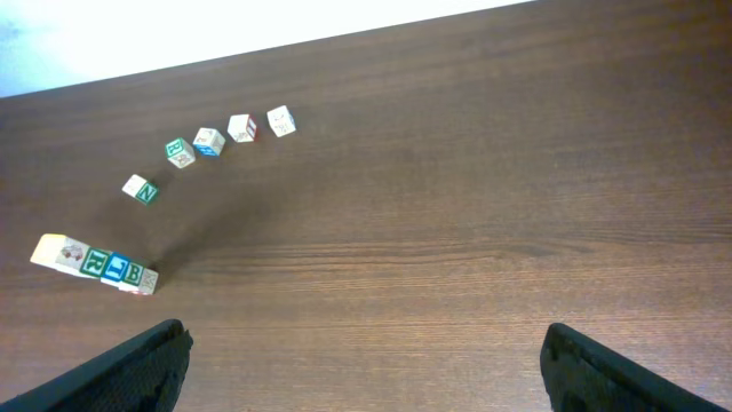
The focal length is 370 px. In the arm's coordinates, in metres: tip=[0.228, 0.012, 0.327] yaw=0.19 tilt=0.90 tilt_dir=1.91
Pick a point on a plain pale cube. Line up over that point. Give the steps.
Plain pale cube: pixel (60, 253)
Spot straight below the gripper: (424, 377)
Offset right in the image ≈ -0.356 m
Offset up in the image ≈ 0.109 m
Image right, in the arm's axes = (cos(yaw), sin(yaw)) = (cos(0.19), sin(0.19)) = (0.982, 0.189)
Image up, in the arm's axes = (-sin(yaw), cos(yaw)) = (-0.189, 0.982)
Move = offset right × image right + offset up × image up = -0.356 × (0.982, 0.189) + 0.109 × (-0.189, 0.982) = (-0.370, 0.040) m
Goal = tip + move = (0.228, 0.012) + (-0.370, 0.040) = (-0.142, 0.052) m
Distance to move = √((-0.370)² + 0.040²) = 0.372 m
Already lined up (within 0.02 m)? 0.372 ≥ 0.02, so no
